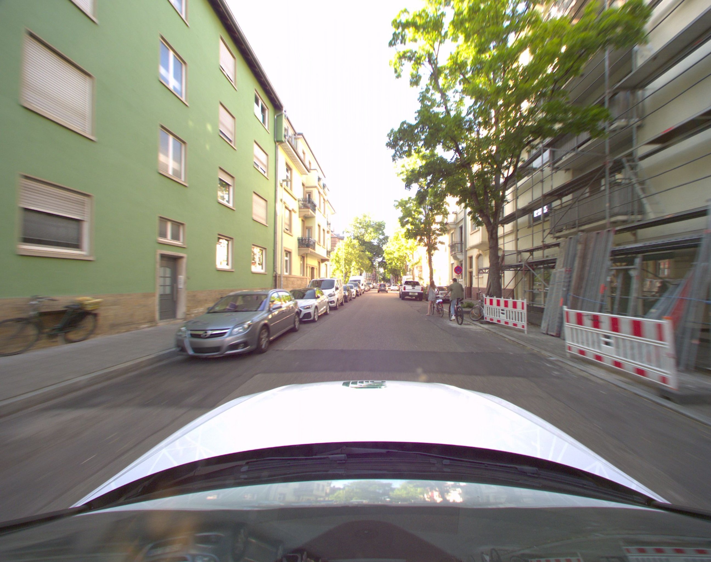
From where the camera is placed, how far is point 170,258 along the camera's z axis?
9.46m

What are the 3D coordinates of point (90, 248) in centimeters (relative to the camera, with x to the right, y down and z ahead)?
(-681, -77, 672)

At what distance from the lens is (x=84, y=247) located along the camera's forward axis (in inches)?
262

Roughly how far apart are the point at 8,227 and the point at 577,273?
13.3 m

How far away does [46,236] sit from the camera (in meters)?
5.95

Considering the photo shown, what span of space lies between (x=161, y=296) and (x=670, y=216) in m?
14.4

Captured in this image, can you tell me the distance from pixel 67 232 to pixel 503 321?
502 inches

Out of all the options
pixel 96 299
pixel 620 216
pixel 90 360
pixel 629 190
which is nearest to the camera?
pixel 90 360

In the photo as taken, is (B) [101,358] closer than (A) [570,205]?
Yes

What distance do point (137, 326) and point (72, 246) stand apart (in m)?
2.94

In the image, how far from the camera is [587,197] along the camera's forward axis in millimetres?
9000

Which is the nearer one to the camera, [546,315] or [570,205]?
[546,315]

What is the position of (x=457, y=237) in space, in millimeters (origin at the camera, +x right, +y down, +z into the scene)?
(9984, -4209, 27336)

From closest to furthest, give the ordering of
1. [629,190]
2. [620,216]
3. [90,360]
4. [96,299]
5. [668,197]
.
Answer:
[90,360], [96,299], [668,197], [629,190], [620,216]

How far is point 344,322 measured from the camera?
1080 cm

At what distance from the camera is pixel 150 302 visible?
8361mm

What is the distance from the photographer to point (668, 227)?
719 cm

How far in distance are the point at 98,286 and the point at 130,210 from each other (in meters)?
2.37

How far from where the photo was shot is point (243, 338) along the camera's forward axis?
545cm

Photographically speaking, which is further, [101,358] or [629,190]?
[629,190]

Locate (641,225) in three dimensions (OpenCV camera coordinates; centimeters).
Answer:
(753, -142, 712)

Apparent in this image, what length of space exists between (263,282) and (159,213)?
7.98 m

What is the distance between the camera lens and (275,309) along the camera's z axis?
702 centimetres
